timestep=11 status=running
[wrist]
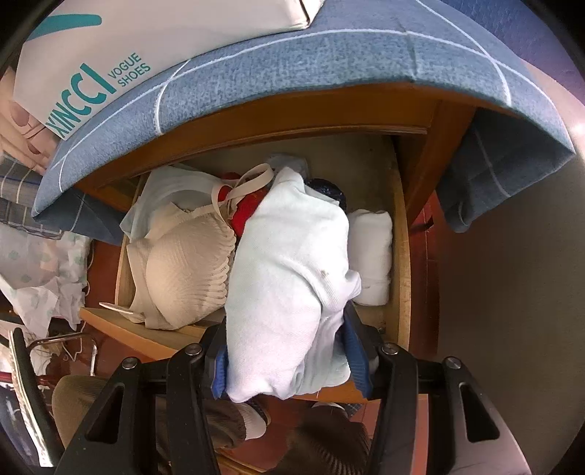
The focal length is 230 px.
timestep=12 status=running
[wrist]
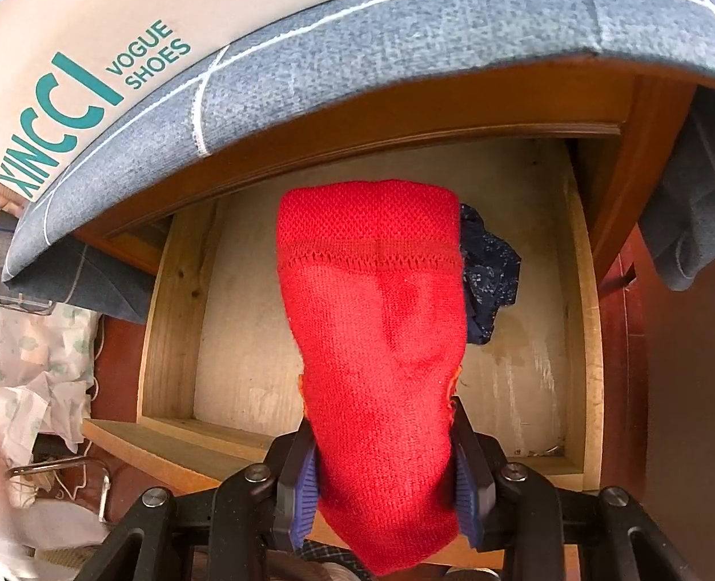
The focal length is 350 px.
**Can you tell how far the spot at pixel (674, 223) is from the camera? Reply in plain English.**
The spot at pixel (674, 223) is at a depth of 12.5cm.

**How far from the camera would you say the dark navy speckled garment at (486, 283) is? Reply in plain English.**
Measured from the camera, the dark navy speckled garment at (486, 283) is 21.0cm away.

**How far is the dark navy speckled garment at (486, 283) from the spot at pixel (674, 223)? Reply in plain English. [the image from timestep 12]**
The dark navy speckled garment at (486, 283) and the spot at pixel (674, 223) sit about 12.3cm from each other.

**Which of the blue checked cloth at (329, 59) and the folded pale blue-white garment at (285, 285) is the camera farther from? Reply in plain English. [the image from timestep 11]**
In terms of distance to the camera, between the blue checked cloth at (329, 59) and the folded pale blue-white garment at (285, 285) the larger belongs to the folded pale blue-white garment.

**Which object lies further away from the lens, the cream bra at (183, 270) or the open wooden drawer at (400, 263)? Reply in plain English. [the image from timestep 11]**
Between the cream bra at (183, 270) and the open wooden drawer at (400, 263), the more distant from the lens is the cream bra.

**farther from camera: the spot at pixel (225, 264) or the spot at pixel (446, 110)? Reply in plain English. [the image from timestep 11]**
Of the two, the spot at pixel (225, 264) and the spot at pixel (446, 110), the farther is the spot at pixel (225, 264).

